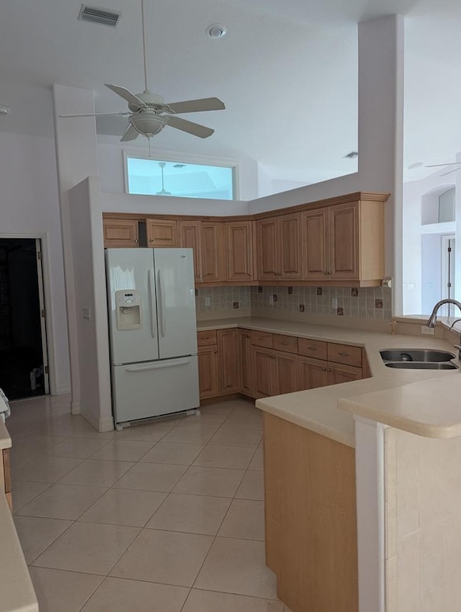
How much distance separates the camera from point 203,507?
282cm

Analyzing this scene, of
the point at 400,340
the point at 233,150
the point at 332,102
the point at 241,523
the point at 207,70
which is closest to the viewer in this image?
the point at 241,523

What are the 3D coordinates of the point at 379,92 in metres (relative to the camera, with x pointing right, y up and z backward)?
(1.32, 1.89, -3.94)

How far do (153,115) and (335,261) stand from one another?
2116mm

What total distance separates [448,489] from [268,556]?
0.91 meters

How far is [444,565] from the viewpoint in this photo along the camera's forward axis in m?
1.58

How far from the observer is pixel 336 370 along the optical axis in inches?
151

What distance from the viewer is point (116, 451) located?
149 inches

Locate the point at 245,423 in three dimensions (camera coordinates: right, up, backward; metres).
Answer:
(0.14, -1.16, -4.41)

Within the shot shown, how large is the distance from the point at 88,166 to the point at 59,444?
2802mm

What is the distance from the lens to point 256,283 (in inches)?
208

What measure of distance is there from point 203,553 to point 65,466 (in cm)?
165

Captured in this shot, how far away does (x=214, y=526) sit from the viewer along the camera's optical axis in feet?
8.57

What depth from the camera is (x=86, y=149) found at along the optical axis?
182 inches

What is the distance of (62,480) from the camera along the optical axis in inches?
130

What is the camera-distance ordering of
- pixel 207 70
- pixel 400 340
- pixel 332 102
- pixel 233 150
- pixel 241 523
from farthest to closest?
pixel 233 150 → pixel 332 102 → pixel 207 70 → pixel 400 340 → pixel 241 523

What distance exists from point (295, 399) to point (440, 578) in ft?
2.74

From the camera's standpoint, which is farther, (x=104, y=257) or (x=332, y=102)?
(x=332, y=102)

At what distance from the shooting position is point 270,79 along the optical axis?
181 inches

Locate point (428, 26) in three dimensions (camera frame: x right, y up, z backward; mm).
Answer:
(1703, 2410, -3846)

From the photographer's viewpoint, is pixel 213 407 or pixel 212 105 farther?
pixel 213 407

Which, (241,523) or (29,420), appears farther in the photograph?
(29,420)

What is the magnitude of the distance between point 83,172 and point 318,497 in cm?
408
